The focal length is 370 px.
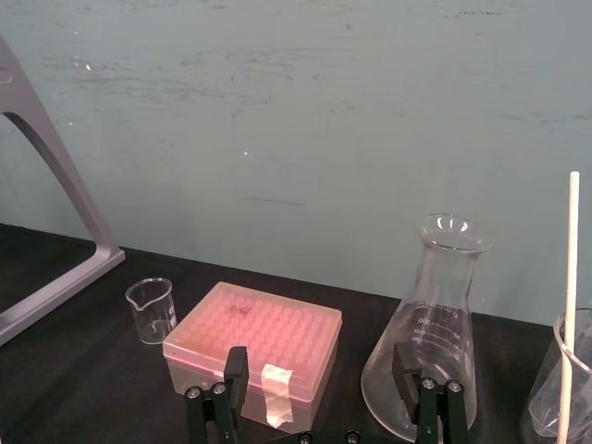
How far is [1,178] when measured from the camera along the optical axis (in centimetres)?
87.9

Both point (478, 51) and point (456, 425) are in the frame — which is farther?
point (478, 51)

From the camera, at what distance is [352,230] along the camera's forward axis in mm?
668

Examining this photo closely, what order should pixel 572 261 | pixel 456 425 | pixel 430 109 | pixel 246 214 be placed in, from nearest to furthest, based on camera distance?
pixel 456 425
pixel 572 261
pixel 430 109
pixel 246 214

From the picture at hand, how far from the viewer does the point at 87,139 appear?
0.752 metres

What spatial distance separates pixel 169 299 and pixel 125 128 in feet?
1.704

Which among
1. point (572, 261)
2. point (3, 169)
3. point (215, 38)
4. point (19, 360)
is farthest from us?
point (3, 169)

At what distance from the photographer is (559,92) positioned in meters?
0.480

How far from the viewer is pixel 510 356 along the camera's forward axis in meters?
0.322

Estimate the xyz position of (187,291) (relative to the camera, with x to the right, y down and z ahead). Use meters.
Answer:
(-0.125, 0.071, 0.404)

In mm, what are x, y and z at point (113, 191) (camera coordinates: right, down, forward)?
(-410, -81, 797)

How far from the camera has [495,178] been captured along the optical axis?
0.553 meters

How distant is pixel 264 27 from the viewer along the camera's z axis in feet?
1.823

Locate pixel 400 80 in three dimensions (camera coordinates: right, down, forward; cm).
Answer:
(14.9, -21.7, 53.2)

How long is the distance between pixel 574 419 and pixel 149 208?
77.1 cm

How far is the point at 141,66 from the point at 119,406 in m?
0.579

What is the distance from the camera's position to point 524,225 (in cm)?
57.0

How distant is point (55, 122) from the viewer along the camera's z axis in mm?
756

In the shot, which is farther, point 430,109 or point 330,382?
point 430,109

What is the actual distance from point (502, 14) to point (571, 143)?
200mm

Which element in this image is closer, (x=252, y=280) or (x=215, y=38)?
(x=252, y=280)

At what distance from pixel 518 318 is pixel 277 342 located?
0.553m

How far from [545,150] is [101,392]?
0.607m
